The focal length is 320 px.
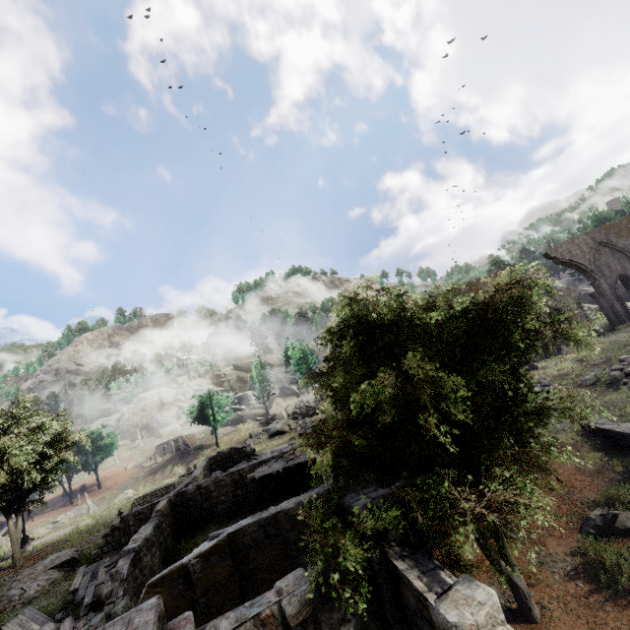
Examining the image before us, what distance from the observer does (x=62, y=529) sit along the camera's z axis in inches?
1255

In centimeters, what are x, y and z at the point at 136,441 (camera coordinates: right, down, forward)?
(-4293, 3039, 7569)

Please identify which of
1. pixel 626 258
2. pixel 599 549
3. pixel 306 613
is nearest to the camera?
pixel 306 613

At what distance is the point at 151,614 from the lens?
5258 mm

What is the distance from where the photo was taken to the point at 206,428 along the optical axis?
63.6m

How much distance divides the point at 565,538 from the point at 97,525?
104 feet

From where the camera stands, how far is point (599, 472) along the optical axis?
13.2 m

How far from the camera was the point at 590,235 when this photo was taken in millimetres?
32781

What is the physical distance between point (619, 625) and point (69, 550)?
2616 centimetres

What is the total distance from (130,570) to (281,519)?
783 cm

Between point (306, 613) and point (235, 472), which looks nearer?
point (306, 613)

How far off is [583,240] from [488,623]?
131 ft

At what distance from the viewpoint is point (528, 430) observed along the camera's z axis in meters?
7.75

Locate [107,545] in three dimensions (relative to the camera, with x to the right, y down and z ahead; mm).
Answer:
(-12355, 13763, 18781)

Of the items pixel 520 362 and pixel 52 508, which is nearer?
pixel 520 362

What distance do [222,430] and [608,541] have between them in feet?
173

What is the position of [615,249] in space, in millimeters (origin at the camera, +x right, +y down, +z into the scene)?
(30580, -6656, 32031)

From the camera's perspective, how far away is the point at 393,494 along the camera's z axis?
256 inches

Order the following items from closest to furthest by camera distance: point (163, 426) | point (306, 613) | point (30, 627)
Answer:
1. point (306, 613)
2. point (30, 627)
3. point (163, 426)

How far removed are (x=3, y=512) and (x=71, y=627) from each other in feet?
46.7

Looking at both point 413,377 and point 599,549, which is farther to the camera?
point 599,549

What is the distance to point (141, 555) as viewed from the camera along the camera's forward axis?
47.4 ft

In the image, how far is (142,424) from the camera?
262 ft
